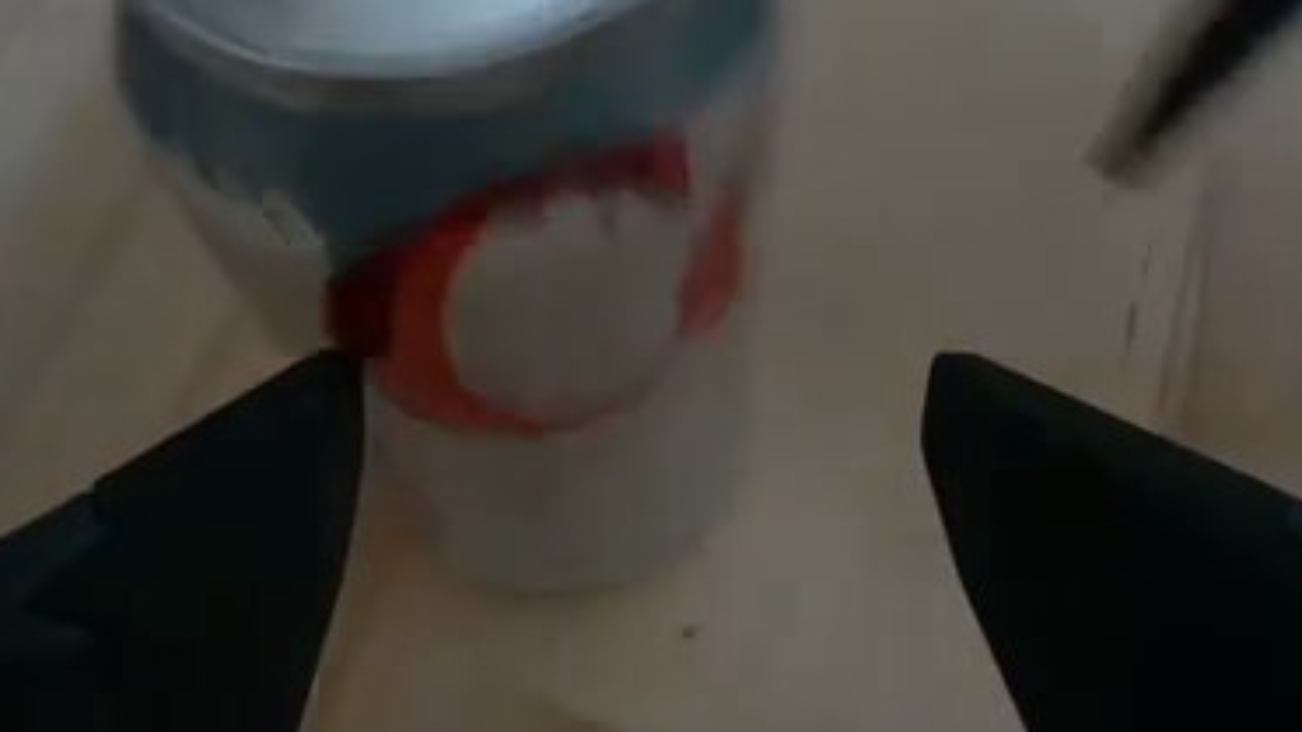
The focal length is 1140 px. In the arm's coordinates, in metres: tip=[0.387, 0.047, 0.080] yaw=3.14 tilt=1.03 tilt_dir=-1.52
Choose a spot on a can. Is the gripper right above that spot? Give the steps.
Can: at (456, 99)
Spot straight below the gripper: (662, 670)
Error right in the image: about -0.015 m
Error up in the image: about 0.009 m
Image right, in the arm's axes = (cos(yaw), sin(yaw)) = (cos(3.14), sin(3.14)) = (-1.000, 0.002)
Image up, in the arm's axes = (-sin(yaw), cos(yaw)) = (-0.002, -1.000)
Move = error right * image right + error up * image up = -0.015 * (-1.000, 0.002) + 0.009 * (-0.002, -1.000) = (0.015, -0.009) m
New position = tip + move = (0.387, 0.047) + (0.015, -0.009) = (0.402, 0.038) m
Length of the move = sqrt(0.015^2 + (-0.009)^2) = 0.017 m
Lined up (within 0.02 m)? 0.017 < 0.02, so yes
